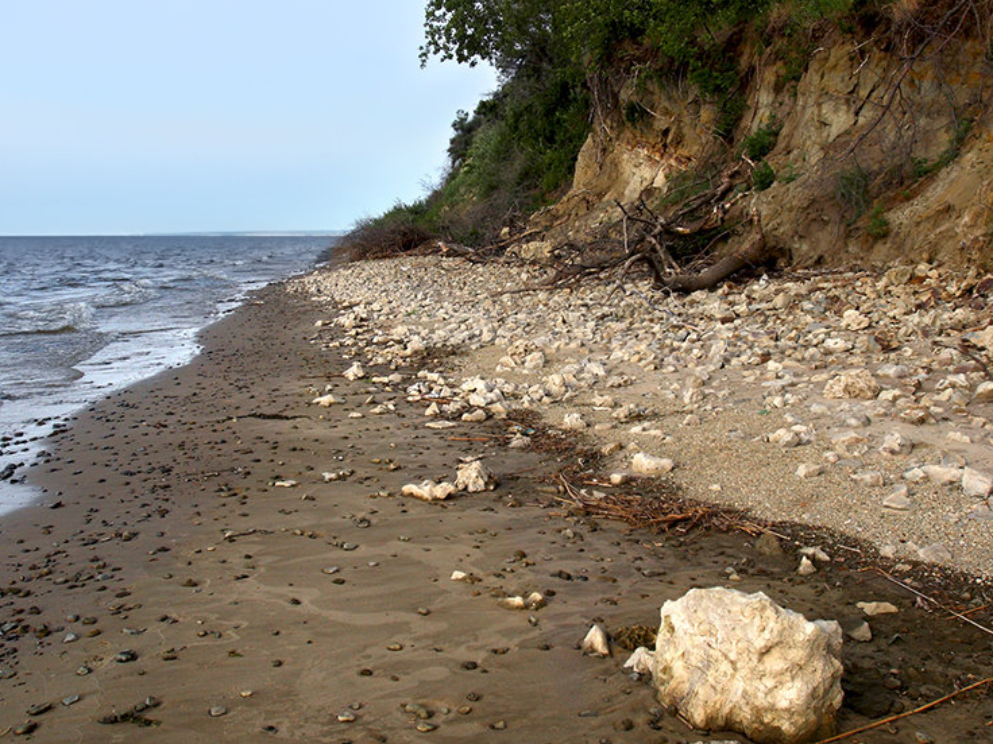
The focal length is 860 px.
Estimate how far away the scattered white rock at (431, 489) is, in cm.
542.2
